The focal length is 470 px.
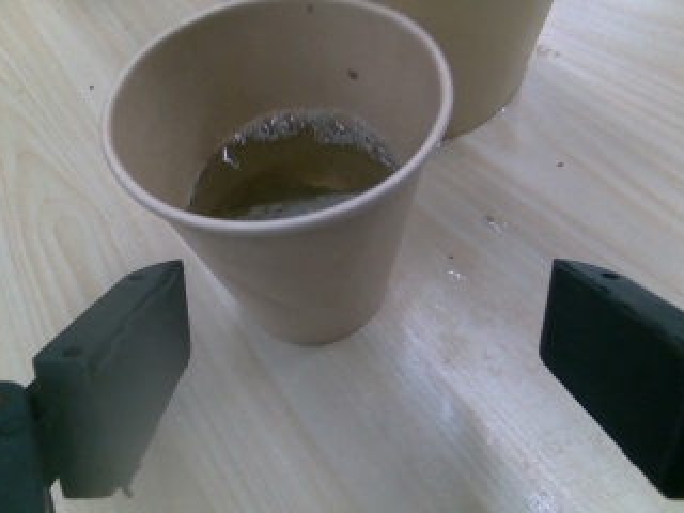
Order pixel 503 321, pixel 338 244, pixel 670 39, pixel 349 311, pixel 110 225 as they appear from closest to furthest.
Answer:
1. pixel 338 244
2. pixel 349 311
3. pixel 503 321
4. pixel 110 225
5. pixel 670 39

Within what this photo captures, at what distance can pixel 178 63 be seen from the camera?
116mm

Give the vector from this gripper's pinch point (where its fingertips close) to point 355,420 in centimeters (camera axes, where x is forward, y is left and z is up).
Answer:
(2.8, 0.0, -4.3)

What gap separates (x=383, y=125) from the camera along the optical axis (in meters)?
0.13

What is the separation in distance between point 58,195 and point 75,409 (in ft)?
0.54

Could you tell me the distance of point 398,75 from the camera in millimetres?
117

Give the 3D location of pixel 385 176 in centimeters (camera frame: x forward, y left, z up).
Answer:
(13.2, -1.2, 2.3)

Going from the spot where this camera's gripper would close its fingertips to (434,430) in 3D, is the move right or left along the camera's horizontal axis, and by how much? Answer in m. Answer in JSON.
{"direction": "right", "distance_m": 0.023}

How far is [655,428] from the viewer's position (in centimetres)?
7.1

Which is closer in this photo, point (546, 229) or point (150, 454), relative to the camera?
point (150, 454)

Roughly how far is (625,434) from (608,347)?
1.4cm

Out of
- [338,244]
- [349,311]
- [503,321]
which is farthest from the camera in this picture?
[503,321]

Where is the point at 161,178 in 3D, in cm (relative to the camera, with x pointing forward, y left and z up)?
(11.5, 4.5, 2.0)

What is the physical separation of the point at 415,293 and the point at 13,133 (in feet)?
0.68

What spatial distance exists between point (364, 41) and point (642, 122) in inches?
5.63

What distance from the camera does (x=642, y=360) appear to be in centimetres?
7.3

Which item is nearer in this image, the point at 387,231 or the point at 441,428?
the point at 387,231

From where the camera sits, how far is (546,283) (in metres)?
0.16

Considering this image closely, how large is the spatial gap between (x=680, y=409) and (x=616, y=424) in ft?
0.05

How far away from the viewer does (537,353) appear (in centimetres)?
14.9

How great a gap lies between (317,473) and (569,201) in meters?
0.13

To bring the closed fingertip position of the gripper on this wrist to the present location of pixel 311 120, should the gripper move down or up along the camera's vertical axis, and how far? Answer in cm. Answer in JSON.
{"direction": "up", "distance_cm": 4.8}

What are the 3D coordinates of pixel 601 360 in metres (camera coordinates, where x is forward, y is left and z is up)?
(0.082, -0.045, -0.018)

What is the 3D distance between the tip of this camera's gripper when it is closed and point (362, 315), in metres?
0.03

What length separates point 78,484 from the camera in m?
0.06

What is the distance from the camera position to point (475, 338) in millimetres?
152
